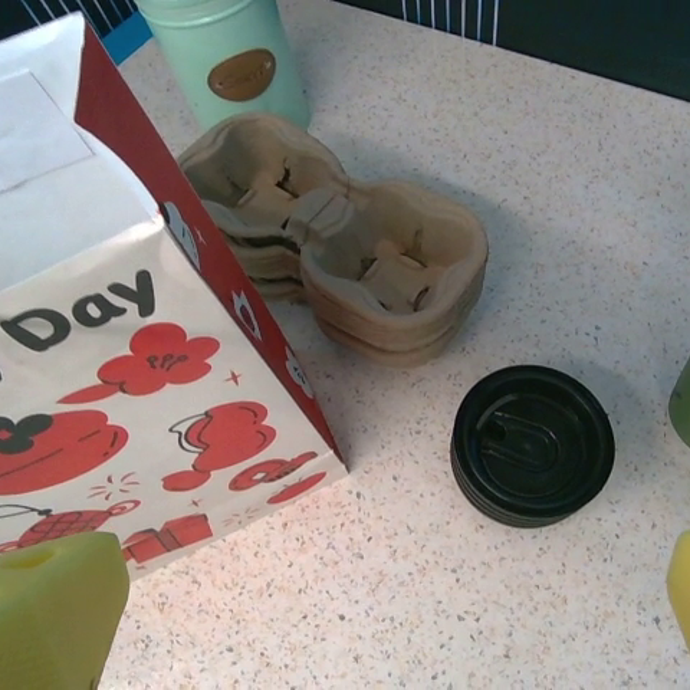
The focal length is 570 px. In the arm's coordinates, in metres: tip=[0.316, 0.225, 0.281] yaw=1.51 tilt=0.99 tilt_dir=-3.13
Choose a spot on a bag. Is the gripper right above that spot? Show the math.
Bag: pixel (99, 396)
Spot straight below the gripper: (446, 641)
Error right in the picture ~ -0.110 m
Error up in the picture ~ 0.069 m
Picture right, in the arm's axes = (cos(yaw), sin(yaw)) = (cos(1.51), sin(1.51)) = (0.061, 0.998)
Picture up, in the arm's axes = (-sin(yaw), cos(yaw)) = (-0.998, 0.061)
Move = error right * picture right + error up * picture up = -0.110 * (0.061, 0.998) + 0.069 * (-0.998, 0.061) = (-0.076, -0.106) m
Target = tip + move = (0.316, 0.225) + (-0.076, -0.106) = (0.240, 0.119) m
Length of the move = sqrt((-0.076)**2 + (-0.106)**2) = 0.130 m
Lined up (within 0.02 m)? 0.130 >= 0.02, so no
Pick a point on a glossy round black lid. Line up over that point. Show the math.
Glossy round black lid: pixel (534, 444)
Spot straight below the gripper: (446, 641)
Error right in the picture ~ 0.058 m
Error up in the picture ~ 0.101 m
Picture right, in the arm's axes = (cos(yaw), sin(yaw)) = (cos(1.51), sin(1.51)) = (0.061, 0.998)
Picture up, in the arm's axes = (-sin(yaw), cos(yaw)) = (-0.998, 0.061)
Move = error right * picture right + error up * picture up = 0.058 * (0.061, 0.998) + 0.101 * (-0.998, 0.061) = (-0.097, 0.064) m
Target = tip + move = (0.316, 0.225) + (-0.097, 0.064) = (0.219, 0.289) m
Length of the move = sqrt((-0.097)**2 + 0.064**2) = 0.116 m
Already lined up (within 0.02 m)? 0.116 >= 0.02, so no
